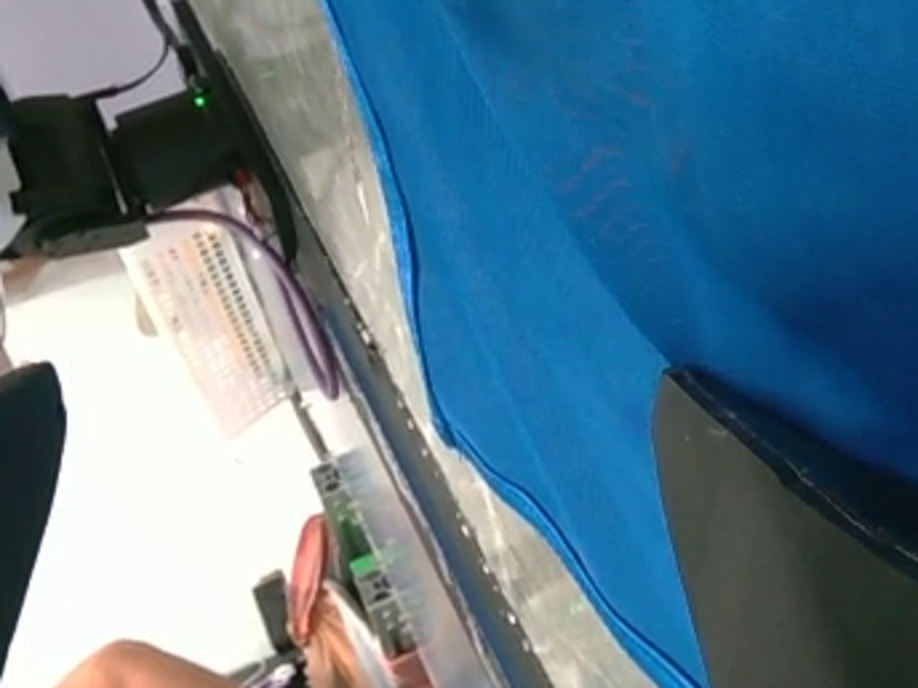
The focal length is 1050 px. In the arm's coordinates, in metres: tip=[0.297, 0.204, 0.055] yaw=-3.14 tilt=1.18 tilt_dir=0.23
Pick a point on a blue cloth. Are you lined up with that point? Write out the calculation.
Blue cloth: pixel (783, 57)
Going straight down, the gripper lands at: (625, 286)
Error right in the image ≈ 0.007 m
Error up in the image ≈ 0.062 m
Image right, in the arm's axes = (cos(yaw), sin(yaw)) = (cos(-3.14), sin(-3.14)) = (-1.000, -0.002)
Image up, in the arm's axes = (-sin(yaw), cos(yaw)) = (0.002, -1.000)
Move = error right × image right + error up × image up = 0.007 × (-1.000, -0.002) + 0.062 × (0.002, -1.000) = (-0.007, -0.062) m
New position = tip + move = (0.297, 0.204) + (-0.007, -0.062) = (0.290, 0.142) m
Length of the move = √((-0.007)² + (-0.062)²) = 0.062 m
Lined up (within 0.02 m)? 0.062 ≥ 0.02, so no
